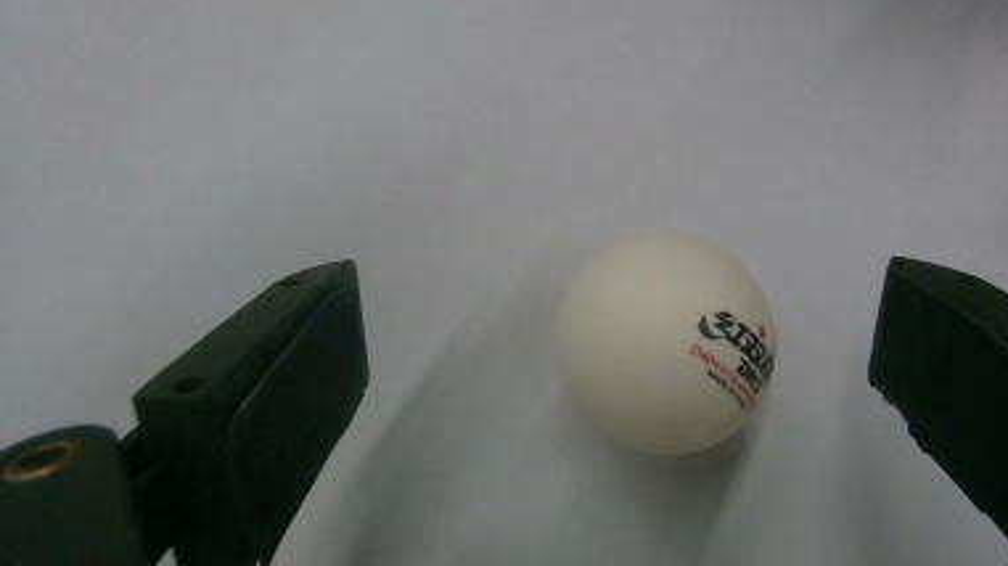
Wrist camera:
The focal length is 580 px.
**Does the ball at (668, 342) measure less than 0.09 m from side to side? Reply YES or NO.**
YES

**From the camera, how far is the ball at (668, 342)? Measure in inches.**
3.5 in

